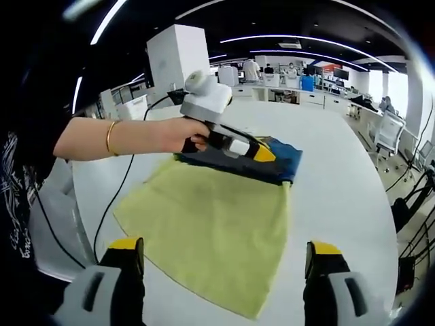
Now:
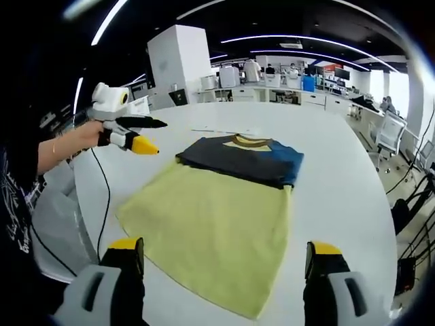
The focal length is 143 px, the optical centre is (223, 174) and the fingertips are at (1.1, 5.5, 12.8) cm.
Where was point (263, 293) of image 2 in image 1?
[262, 292]
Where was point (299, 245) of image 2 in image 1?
[298, 242]
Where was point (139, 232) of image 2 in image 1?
[137, 231]
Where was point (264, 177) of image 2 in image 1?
[262, 173]
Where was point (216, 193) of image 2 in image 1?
[215, 190]
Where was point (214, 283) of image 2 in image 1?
[211, 281]
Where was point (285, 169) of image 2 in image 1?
[284, 166]
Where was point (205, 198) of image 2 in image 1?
[203, 195]
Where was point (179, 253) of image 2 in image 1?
[177, 251]
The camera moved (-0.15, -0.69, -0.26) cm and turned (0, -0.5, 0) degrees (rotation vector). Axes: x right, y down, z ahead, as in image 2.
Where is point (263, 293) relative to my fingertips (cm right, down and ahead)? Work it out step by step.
Match in image 1: (262, 292)
Lens distortion: too large to triangulate
Depth by eye ≈ 13.1 cm
Right of the camera ≈ 5.1 cm
Down from the camera ≈ 15.2 cm
From the fingertips = (right, down, depth) - fingertips = (5.1, 15.2, 13.1) - (1.1, 5.5, 12.8) = (4.0, 9.7, 0.3) cm
Between the fingers? no
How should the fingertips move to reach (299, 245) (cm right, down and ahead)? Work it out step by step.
Match in image 1: (298, 242)
Lens distortion: too large to triangulate
Depth by eye ≈ 17.6 cm
Right of the camera ≈ 11.5 cm
Down from the camera ≈ 10.7 cm
From the fingertips = (right, down, depth) - fingertips = (11.5, 10.7, 17.6) - (1.1, 5.5, 12.8) = (10.4, 5.2, 4.8) cm
Between the fingers? no
